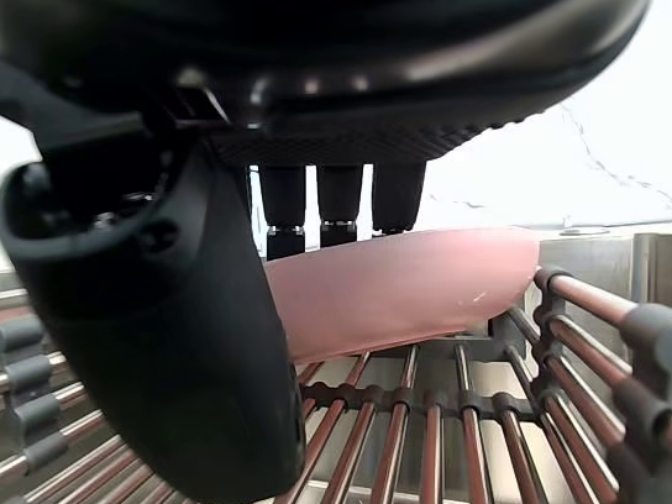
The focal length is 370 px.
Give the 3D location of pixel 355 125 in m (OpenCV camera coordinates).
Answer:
(0.003, -0.022, 0.065)

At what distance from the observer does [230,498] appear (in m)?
0.078

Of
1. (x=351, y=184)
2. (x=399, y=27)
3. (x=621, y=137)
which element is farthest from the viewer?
(x=621, y=137)

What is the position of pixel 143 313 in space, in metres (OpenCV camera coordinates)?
(-0.027, 0.009, 0.051)

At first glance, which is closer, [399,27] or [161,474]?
[399,27]

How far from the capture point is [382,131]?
2.70 inches

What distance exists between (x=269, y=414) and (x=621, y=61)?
0.452m

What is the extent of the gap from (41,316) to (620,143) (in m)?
0.454

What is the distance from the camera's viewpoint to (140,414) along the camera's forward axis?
0.059 m

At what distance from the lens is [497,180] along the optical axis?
394 mm

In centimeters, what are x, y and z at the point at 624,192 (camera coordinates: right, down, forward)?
(27.2, -5.6, 36.6)

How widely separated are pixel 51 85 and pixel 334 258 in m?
0.067

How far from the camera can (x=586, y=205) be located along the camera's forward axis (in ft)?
1.230

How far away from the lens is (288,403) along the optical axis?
0.075 metres

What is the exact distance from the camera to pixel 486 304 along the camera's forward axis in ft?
0.349

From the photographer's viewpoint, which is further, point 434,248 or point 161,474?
point 434,248

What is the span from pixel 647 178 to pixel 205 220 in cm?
44.0

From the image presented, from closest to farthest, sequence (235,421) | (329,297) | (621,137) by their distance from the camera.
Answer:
(235,421) → (329,297) → (621,137)

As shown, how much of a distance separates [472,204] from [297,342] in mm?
348

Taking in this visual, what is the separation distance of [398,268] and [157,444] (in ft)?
0.220

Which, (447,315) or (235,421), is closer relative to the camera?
(235,421)

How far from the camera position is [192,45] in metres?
0.045

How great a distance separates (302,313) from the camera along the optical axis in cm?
9.7
